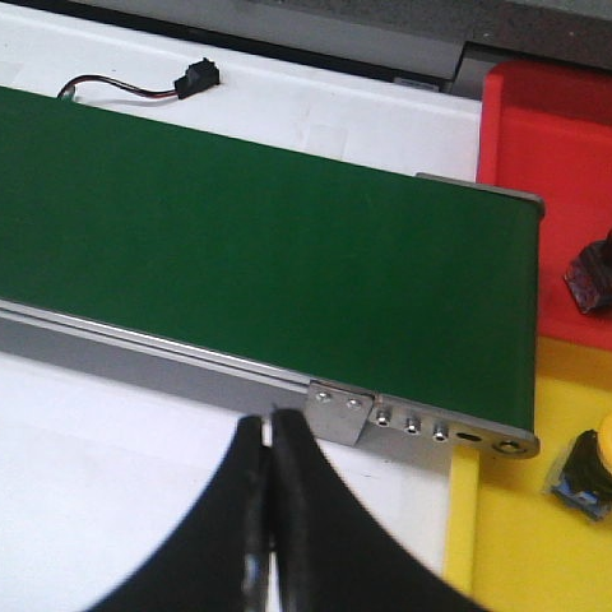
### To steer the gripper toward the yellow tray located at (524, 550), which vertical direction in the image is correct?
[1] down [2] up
[1] down

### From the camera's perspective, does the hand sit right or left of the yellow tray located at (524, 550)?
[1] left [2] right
[1] left

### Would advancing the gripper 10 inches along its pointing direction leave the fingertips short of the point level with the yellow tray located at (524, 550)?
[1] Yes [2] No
[2] No

